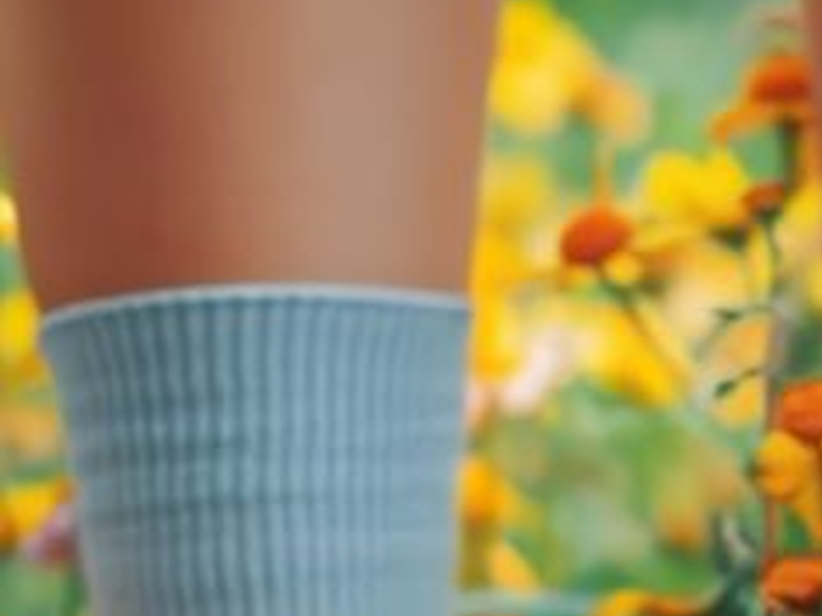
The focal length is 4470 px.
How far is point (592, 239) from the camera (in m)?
0.982
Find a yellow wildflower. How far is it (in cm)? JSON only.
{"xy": [557, 75], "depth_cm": 126.1}
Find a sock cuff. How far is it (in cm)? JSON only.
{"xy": [250, 386], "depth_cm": 88.7}
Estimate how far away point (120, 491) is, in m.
0.892
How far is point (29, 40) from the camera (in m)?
0.878
